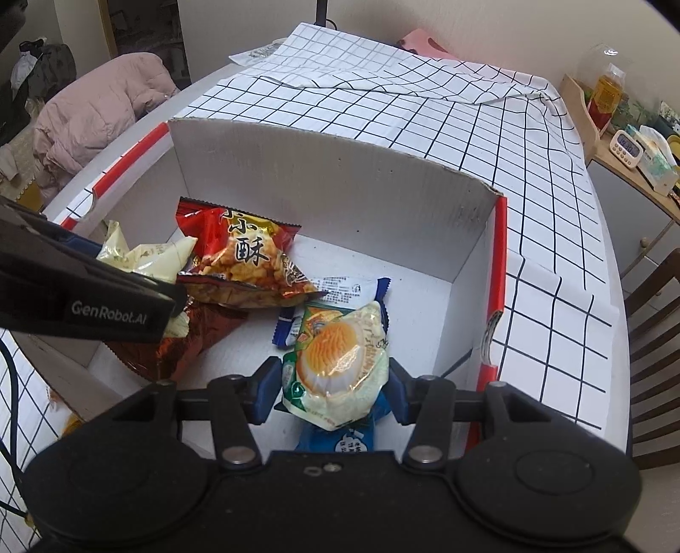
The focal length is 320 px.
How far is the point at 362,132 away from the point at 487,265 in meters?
0.31

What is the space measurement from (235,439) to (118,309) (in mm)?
58

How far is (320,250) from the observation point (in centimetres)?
28.4

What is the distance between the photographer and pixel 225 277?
190mm

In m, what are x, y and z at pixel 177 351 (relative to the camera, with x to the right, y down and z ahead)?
(-0.103, 0.041, 0.188)

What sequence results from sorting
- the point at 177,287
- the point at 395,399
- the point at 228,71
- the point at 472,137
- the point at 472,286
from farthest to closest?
1. the point at 228,71
2. the point at 472,137
3. the point at 472,286
4. the point at 177,287
5. the point at 395,399

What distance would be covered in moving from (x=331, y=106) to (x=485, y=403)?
0.48m

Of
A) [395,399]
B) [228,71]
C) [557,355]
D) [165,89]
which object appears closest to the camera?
[395,399]

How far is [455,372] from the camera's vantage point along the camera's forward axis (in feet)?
0.56

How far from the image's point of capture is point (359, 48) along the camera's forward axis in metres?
0.56

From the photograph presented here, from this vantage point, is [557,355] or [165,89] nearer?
[557,355]

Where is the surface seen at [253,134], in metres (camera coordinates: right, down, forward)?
(-0.061, -0.118, 0.216)

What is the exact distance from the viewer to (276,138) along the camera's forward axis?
21.3 centimetres

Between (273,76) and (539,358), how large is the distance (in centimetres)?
58.5

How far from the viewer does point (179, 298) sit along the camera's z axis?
0.16 metres

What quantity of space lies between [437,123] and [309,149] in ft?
1.07

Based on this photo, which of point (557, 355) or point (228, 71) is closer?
point (557, 355)

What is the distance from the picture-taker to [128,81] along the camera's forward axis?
0.68 metres

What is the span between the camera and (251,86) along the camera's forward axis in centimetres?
46.7

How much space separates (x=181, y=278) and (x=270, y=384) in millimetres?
101

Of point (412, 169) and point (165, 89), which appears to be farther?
point (165, 89)

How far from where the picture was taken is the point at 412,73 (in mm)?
532

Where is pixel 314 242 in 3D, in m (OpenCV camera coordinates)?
(-0.018, -0.043, 0.289)
